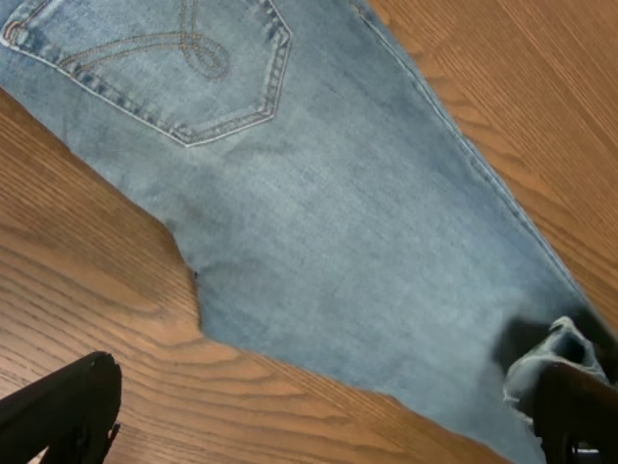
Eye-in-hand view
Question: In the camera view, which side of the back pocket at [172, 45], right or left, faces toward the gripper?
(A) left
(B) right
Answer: B

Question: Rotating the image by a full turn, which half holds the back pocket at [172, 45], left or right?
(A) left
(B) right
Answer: A

